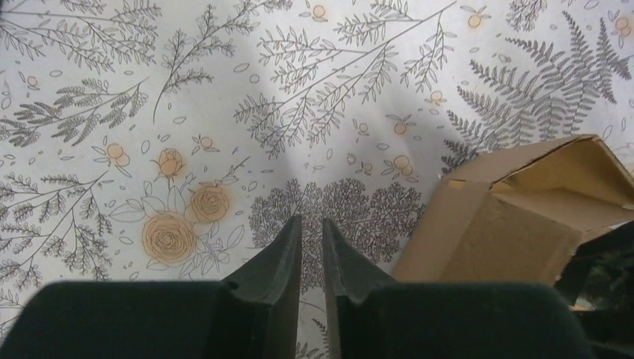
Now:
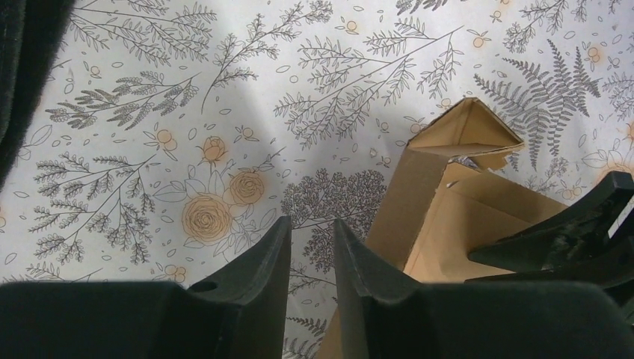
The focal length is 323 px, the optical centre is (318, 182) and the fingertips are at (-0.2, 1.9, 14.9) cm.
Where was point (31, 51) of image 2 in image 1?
out of view
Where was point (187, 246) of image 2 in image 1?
[150, 269]
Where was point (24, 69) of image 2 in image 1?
out of view
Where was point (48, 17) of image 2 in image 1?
out of view
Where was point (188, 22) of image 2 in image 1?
[130, 20]
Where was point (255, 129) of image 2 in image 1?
[214, 138]
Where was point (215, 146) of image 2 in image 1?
[172, 160]
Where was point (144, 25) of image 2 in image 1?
[81, 26]
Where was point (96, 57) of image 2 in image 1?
[32, 66]
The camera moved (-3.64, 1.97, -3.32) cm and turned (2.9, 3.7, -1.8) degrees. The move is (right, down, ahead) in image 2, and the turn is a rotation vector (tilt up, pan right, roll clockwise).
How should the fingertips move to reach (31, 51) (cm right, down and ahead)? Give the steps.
Match in image 1: out of view, so can't triangulate
Depth by eye ≈ 22.4 cm
Right of the camera ≈ -20.2 cm
Down from the camera ≈ -9.2 cm
From the fingertips = (right, down, depth) − fingertips = (-20.2, -9.2, 22.4) − (-0.2, 1.9, 14.9) = (-20.0, -11.1, 7.5) cm
Between the fingers? no
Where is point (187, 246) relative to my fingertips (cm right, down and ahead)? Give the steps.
Match in image 1: (150, 269)
Lens distortion: small
With the camera's turn undone = (150, 269) rotated by (-2.9, -3.7, 1.8) degrees = (117, 284)
Parallax in x = 117 − 187 = -70 px
Pixels from centre = 117 − 318 = -201 px
Depth = (focal length × move right − pixels from centre × move ahead) ÷ parallax = (323 × (-3.64) − (-201) × (-3.32)) ÷ (-70) = (-1175.72 − 667.32) ÷ (-70) = -1843.04 ÷ (-70) = 26.3 cm
Right of the camera = (x − centre x) × depth ÷ focal length = (187 − 318) × 26.3 ÷ 323 = -10.7 cm
Down from the camera = (y − centre y) × depth ÷ focal length = (246 − 182) × 26.3 ÷ 323 = 5.2 cm
From the fingertips = (right, down, depth) − fingertips = (-10.7, 5.2, 26.3) − (-0.2, 1.9, 14.9) = (-10.5, 3.3, 11.4) cm
Between the fingers? no
